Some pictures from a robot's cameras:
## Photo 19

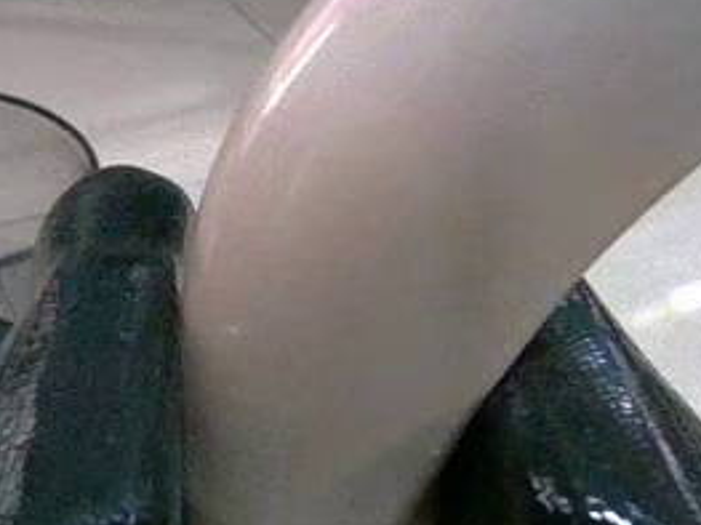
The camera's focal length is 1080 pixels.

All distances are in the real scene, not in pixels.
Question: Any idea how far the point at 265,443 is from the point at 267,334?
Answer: 8 millimetres

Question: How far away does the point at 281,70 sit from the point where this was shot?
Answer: 65 millimetres

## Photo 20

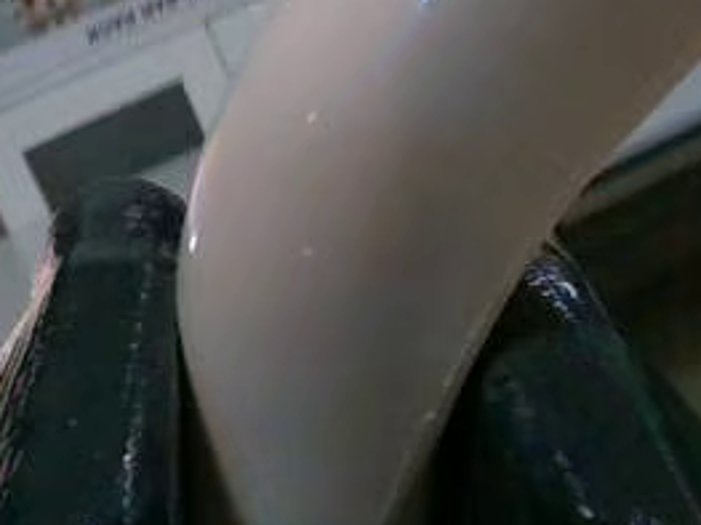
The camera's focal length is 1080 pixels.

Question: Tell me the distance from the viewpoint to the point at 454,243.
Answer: 63 millimetres

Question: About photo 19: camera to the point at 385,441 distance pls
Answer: 68 millimetres

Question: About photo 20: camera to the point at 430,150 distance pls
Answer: 61 millimetres

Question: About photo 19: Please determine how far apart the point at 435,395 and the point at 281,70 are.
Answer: 21 millimetres

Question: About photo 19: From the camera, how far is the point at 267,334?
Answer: 64 millimetres

